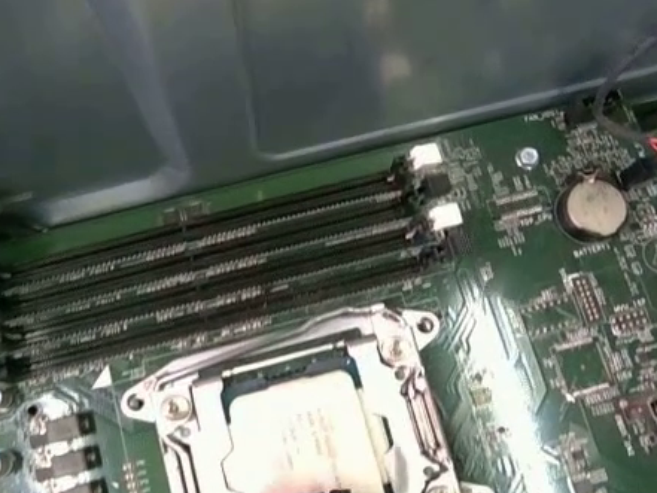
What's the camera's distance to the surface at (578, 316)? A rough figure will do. About 20 centimetres.
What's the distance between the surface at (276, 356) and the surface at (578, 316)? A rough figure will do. About 10 centimetres.
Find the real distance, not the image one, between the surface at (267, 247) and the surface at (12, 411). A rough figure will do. About 9 centimetres.
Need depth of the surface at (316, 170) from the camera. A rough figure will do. About 20 centimetres.
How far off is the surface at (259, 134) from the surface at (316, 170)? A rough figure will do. About 3 centimetres.
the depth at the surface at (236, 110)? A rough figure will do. About 16 centimetres.
